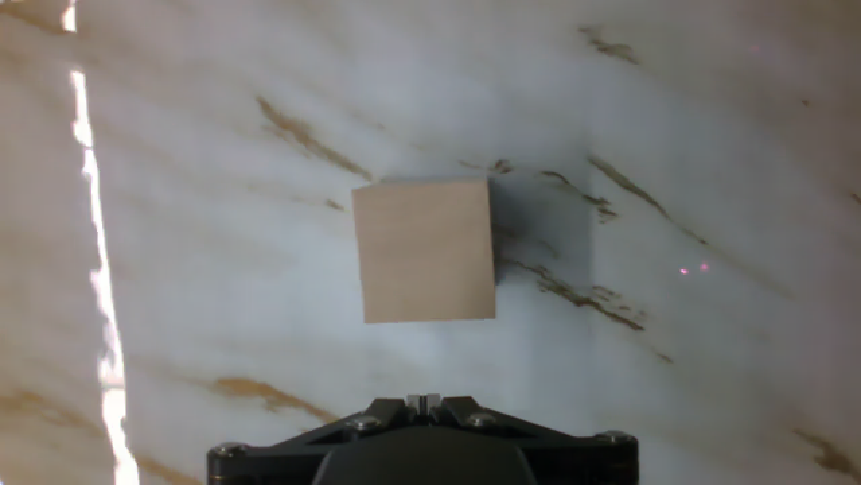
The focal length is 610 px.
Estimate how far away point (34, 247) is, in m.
0.33
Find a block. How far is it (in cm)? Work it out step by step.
Position in the image: (423, 220)
Edges: (420, 182), (429, 319)
Span in the image = √((429 - 420)² + (319 - 182)²) = 137 px
Physical span ≈ 5.8 cm
Distance = focal length · physical span / span in the image = 610 · 5.8 / 137 = 25.8 cm
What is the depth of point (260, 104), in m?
0.31
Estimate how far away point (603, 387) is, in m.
0.31
